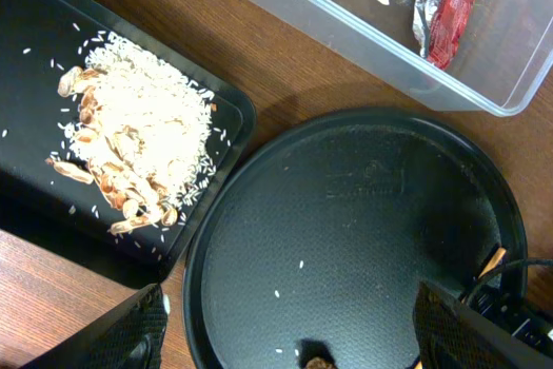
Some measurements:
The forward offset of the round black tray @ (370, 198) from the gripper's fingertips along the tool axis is 234 millimeters.
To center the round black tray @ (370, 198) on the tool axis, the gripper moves 79 millimeters right and 98 millimeters down.
